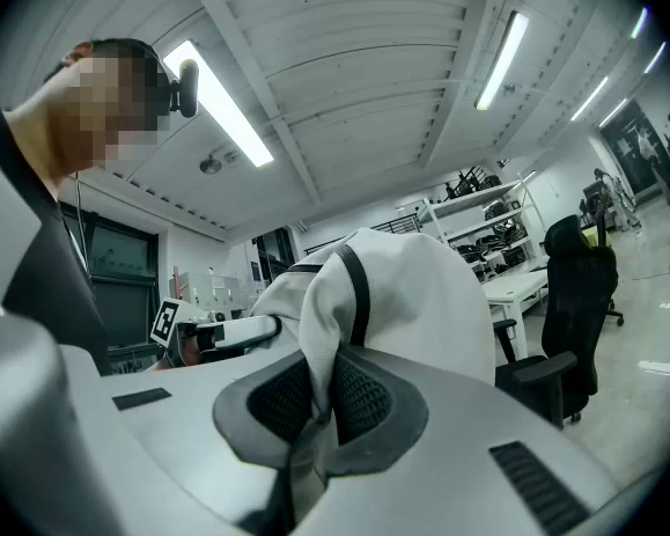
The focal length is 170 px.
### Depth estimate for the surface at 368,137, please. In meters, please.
Roughly 1.920m.

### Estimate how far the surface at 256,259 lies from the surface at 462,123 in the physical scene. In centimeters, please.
About 502.0cm apart.

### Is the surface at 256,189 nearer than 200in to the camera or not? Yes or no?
yes

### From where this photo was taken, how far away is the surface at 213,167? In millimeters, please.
About 1199mm from the camera.

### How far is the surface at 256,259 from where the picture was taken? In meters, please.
4.121m.

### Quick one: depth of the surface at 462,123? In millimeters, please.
1856mm from the camera.

